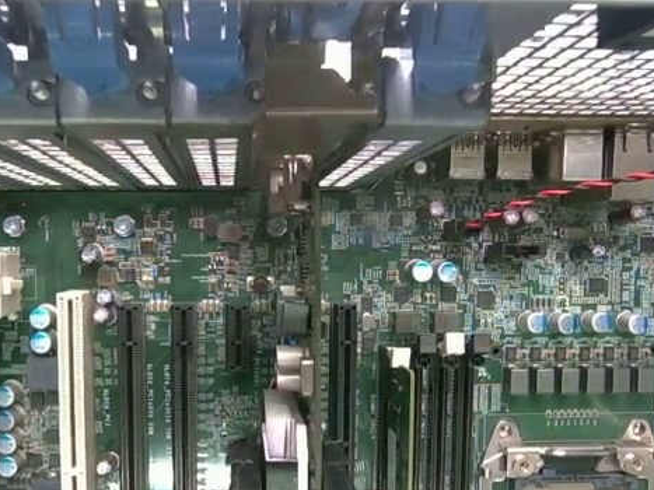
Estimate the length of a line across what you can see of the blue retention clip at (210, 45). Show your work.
Actual span ≈ 1.1 cm
Opposite edges: (172, 48), (240, 43)
Span in the image = sqrt((240 - 172)^2 + (48 - 43)^2) = 68 px
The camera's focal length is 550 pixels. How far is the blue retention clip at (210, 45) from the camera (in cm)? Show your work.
Distance from the camera = focal length * actual span / span in the image = 550 * 1.1 / 68 = 8.9 cm
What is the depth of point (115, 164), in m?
0.150
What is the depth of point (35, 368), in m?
0.208
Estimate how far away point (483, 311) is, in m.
0.218
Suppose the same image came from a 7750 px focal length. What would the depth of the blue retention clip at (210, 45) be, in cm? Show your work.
Distance from the camera = focal length * actual span / span in the image = 7750 * 1.1 / 68 = 125.4 cm
